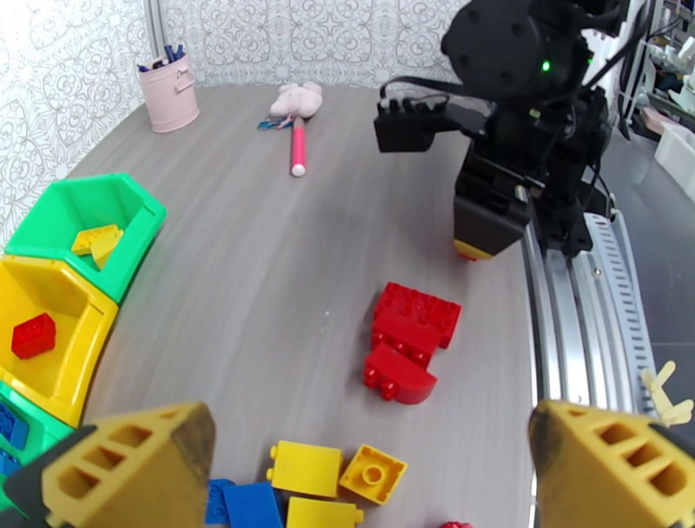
Question: In your own frame, how far and which ways do you need to move to touch the blue brick @ (252, 503)? Spell it out.
Answer: seven centimetres left / twelve centimetres down / two centimetres forward

Question: To get my fingers lined up with the green plastic bin @ (73, 206), which way and how far do I move sideways? Spell it out.
Answer: thirty-five centimetres left

Question: what correction lines the end effector up with the blue lego @ (215, 510)? horizontal and vertical
Spell it out.
Answer: nine centimetres left / thirteen centimetres down

Question: What's the depth of the blue lego @ (215, 510) in this frame? Spell it out.
Answer: seventeen centimetres

